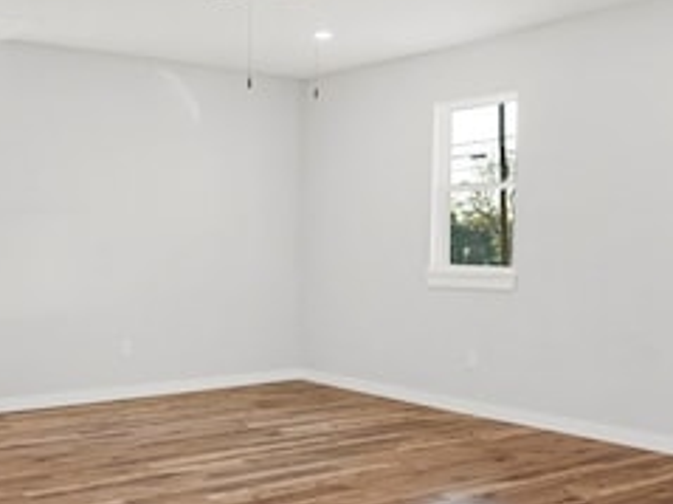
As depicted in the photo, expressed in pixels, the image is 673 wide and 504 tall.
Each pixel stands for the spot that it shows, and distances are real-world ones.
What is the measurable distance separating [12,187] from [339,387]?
10.3ft

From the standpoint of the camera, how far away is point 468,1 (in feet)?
18.6

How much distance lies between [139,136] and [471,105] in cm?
263

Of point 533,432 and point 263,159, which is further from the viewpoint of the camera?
point 263,159

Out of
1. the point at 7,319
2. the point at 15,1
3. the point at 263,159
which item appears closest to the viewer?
the point at 15,1

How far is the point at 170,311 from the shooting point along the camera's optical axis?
749 centimetres

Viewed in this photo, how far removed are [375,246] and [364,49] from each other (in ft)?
5.32

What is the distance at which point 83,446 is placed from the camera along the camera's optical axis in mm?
5457

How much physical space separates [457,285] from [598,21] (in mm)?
2119

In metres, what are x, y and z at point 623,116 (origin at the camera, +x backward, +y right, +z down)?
(-5.79, 1.78, -0.84)

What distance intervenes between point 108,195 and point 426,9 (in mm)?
2907

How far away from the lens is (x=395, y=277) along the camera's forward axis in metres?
7.42

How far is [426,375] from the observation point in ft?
23.4

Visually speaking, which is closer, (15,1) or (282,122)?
(15,1)

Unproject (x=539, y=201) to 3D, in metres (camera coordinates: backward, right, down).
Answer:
(-6.30, 1.37, -0.35)

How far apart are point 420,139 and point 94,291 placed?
9.24 feet

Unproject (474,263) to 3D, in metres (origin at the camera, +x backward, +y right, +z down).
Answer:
(-6.93, 1.02, 0.08)

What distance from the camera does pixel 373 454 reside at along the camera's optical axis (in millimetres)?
5362

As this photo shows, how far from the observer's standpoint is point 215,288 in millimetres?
7767

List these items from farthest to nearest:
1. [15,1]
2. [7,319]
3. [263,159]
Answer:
[263,159]
[7,319]
[15,1]

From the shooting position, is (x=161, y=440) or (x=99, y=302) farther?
(x=99, y=302)

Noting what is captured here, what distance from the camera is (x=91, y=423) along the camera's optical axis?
614 cm

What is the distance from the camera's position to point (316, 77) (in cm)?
816
